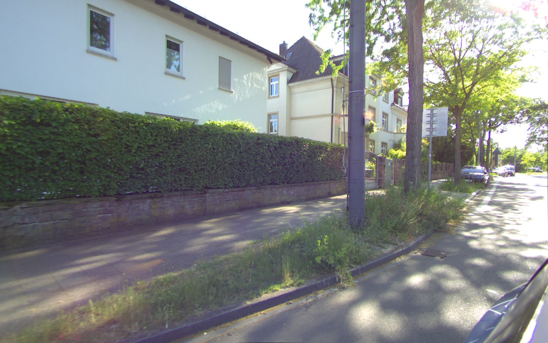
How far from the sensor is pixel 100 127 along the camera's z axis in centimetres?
495

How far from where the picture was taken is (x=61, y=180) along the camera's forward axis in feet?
15.1

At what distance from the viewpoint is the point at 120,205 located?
5285 mm

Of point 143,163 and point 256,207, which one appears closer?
point 143,163

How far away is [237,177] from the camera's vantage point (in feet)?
24.6

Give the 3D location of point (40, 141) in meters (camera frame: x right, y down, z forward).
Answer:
(-3.50, -0.39, 4.32)

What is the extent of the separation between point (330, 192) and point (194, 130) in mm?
6664

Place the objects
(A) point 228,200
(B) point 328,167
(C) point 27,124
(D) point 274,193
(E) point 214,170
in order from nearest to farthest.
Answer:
1. (C) point 27,124
2. (E) point 214,170
3. (A) point 228,200
4. (D) point 274,193
5. (B) point 328,167

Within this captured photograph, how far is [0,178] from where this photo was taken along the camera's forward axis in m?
4.05

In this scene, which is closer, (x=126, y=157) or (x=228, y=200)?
(x=126, y=157)

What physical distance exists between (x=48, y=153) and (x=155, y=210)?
6.78 ft

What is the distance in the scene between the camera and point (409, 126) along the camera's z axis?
9.16 m

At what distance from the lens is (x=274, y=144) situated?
28.2ft

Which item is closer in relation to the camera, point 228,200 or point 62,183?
point 62,183

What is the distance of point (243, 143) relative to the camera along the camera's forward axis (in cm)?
759

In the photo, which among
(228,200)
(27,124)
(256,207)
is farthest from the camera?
(256,207)

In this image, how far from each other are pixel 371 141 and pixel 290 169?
2178 cm

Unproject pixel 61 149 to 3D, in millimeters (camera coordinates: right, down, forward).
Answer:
(-3284, -283, 4448)

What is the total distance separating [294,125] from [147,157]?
788 inches

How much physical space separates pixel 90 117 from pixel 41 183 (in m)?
1.24

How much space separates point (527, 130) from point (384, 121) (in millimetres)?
56504

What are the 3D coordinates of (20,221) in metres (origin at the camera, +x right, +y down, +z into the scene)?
(-3.71, 0.76, 4.21)

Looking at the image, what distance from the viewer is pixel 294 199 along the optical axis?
958 cm
